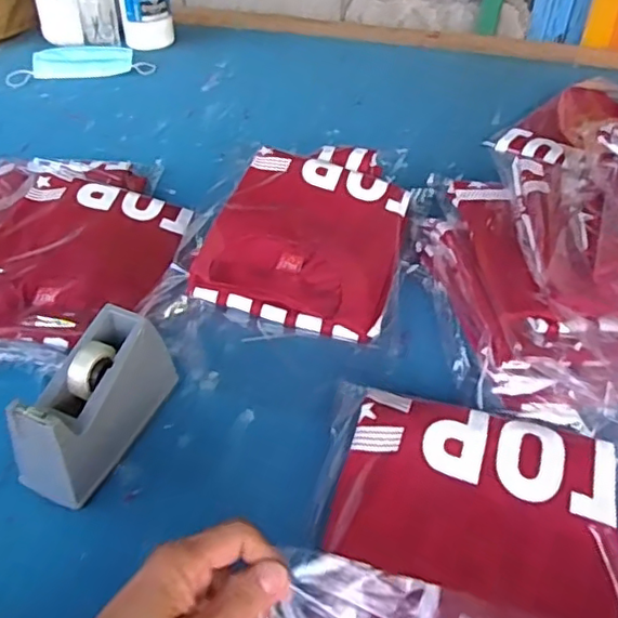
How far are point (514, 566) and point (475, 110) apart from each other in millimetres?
728

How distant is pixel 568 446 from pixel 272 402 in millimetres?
231

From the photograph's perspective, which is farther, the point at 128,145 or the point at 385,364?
the point at 128,145

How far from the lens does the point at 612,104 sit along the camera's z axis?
0.972 m

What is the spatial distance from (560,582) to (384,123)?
0.691 metres

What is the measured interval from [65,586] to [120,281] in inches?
11.35

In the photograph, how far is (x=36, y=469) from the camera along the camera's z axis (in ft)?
1.480

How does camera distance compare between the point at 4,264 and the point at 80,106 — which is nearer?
the point at 4,264

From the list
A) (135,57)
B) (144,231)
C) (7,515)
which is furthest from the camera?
(135,57)

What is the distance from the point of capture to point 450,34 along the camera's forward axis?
127.5 centimetres

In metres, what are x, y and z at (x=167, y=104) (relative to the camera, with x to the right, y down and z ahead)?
(-0.228, -0.330, 0.981)

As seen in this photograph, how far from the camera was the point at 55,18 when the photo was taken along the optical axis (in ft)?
3.804

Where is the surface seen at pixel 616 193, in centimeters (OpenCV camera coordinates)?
(29.3, -11.5, 63.3)

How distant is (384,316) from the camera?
0.632 m

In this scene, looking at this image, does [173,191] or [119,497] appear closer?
[119,497]

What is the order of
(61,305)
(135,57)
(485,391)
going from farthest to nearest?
(135,57) → (61,305) → (485,391)

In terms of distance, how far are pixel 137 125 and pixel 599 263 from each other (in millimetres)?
669

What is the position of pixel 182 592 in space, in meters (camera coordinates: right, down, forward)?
(-0.071, 0.153, 0.364)

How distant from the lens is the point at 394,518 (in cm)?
45.4

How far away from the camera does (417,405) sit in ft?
1.736

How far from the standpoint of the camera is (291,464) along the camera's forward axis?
0.519 m

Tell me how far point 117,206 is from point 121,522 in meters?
0.367

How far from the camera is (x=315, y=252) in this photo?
2.146ft
